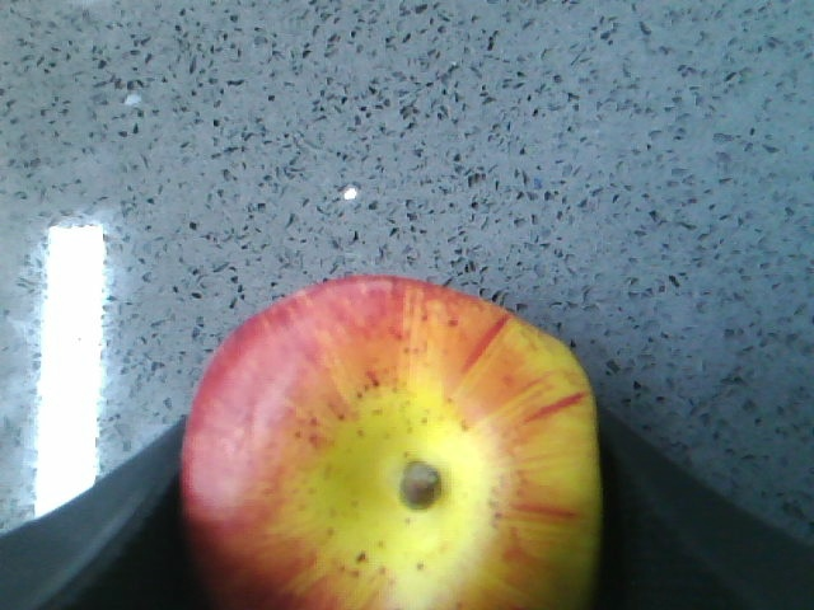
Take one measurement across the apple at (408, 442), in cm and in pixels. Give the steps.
Physical size ≈ 5.7 cm
Endpoints: (185, 442), (597, 442)
Size in the image = 597 - 185 = 412 px
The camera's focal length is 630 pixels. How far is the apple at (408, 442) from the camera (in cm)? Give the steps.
Distance from the camera = focal length * physical size / size in the image = 630 * 5.7 / 412 = 8.7 cm
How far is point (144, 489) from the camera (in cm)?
8.5
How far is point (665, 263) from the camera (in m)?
0.16
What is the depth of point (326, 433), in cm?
8.7
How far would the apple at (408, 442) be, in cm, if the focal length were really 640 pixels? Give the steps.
Distance from the camera = focal length * physical size / size in the image = 640 * 5.7 / 412 = 8.9 cm
